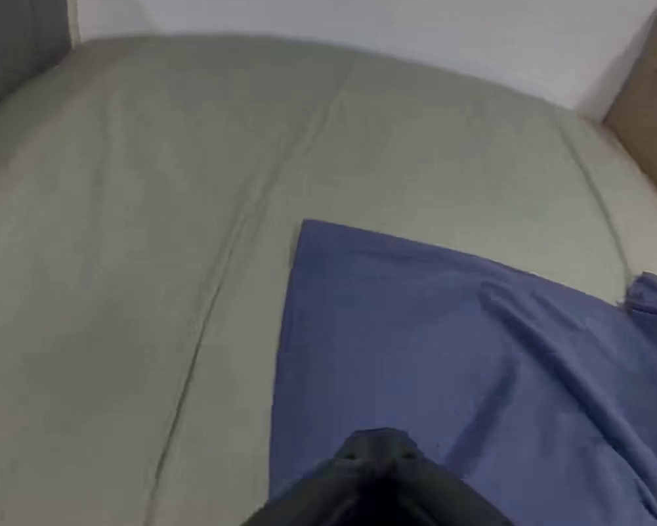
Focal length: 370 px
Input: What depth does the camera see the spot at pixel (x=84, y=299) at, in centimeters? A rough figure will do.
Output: about 28 centimeters
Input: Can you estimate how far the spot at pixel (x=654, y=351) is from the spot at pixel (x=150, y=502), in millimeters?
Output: about 514 millimeters
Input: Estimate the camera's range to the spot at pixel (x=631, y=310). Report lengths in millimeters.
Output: about 355 millimeters
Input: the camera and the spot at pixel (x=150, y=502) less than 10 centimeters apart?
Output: no
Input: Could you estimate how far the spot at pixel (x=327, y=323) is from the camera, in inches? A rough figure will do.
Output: about 12 inches
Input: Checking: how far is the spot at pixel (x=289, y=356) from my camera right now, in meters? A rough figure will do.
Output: about 0.27 meters
